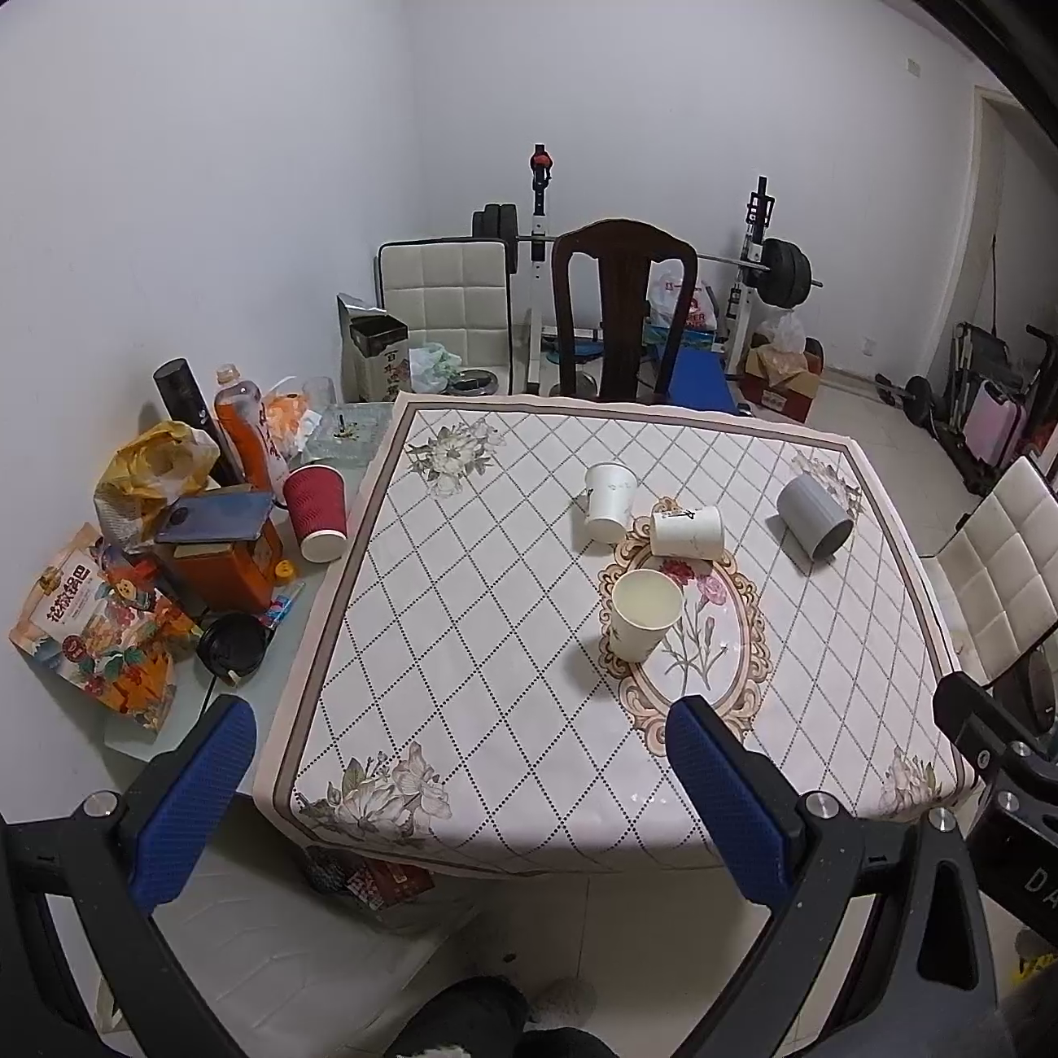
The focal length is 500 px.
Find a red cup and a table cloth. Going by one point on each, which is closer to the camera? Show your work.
Red cup: pixel (315, 490), depth: about 64.0 cm
Table cloth: pixel (460, 721), depth: about 49.9 cm
Depths: 49.9 < 64.0
Answer: table cloth
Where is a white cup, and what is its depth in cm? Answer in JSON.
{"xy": [645, 596], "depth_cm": 48.6}
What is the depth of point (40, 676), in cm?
42.1
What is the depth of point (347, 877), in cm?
63.2
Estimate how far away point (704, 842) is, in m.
0.388
